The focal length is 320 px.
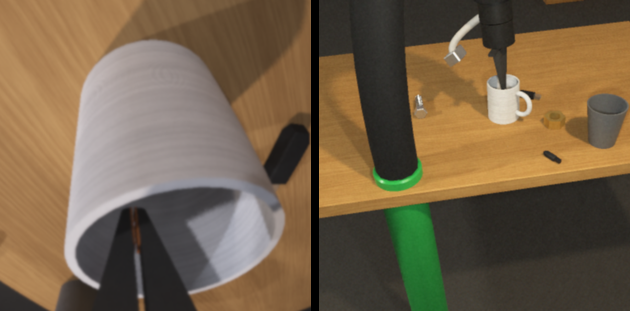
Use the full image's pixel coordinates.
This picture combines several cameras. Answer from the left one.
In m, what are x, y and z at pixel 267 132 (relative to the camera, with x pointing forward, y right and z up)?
(0.176, 0.065, 0.012)

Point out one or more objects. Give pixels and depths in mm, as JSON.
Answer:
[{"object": "mug", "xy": [165, 147], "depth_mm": 79}, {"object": "plug", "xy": [286, 153], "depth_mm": 172}]

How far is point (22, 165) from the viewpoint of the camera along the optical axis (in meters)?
0.170

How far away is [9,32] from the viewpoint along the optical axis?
118mm

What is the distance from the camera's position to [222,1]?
0.124m

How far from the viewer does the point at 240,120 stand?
0.168 m

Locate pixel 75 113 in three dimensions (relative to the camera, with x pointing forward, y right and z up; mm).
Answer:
(151, -39, 21)

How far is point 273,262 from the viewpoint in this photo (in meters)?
0.293

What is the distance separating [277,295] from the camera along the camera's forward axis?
36.6 centimetres

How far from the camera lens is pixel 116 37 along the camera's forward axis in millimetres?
129

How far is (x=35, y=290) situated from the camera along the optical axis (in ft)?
0.929
